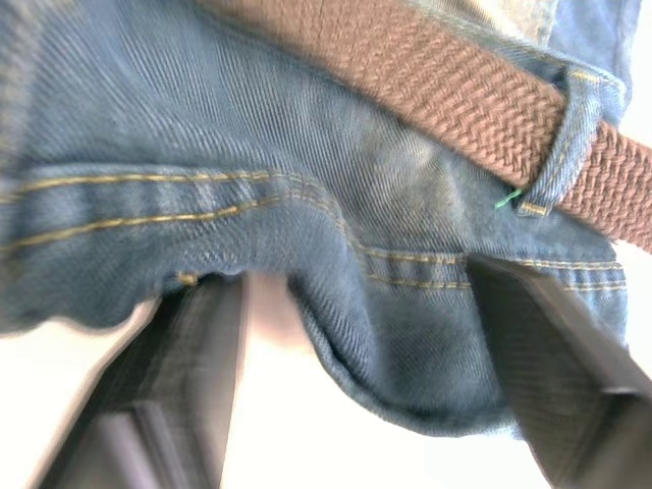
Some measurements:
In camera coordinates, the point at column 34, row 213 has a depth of 2.4 in.
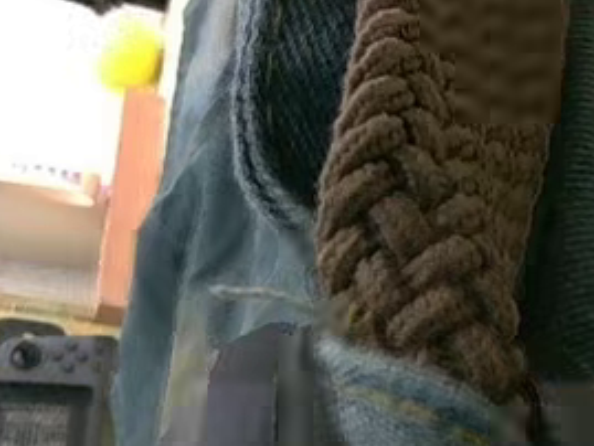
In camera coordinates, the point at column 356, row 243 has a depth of 3.0 in.
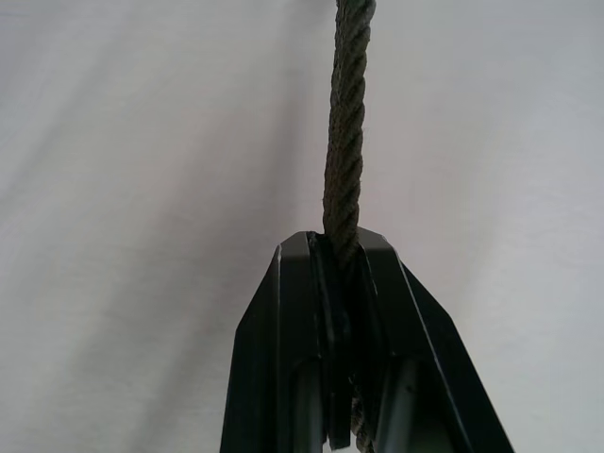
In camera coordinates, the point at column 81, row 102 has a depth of 6.7 in.
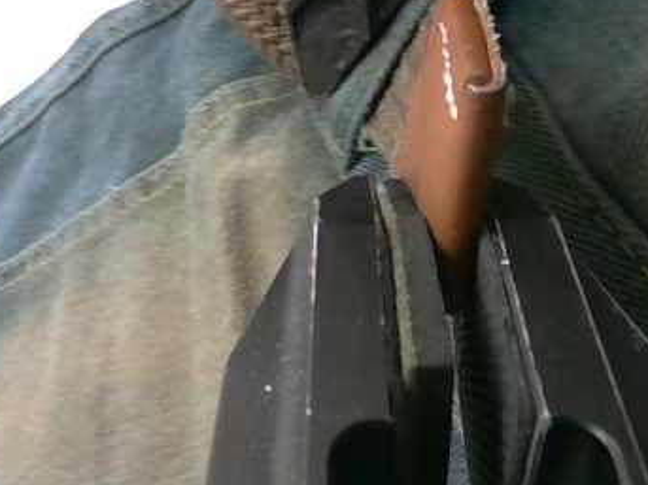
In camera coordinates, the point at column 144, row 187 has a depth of 8.2 in.
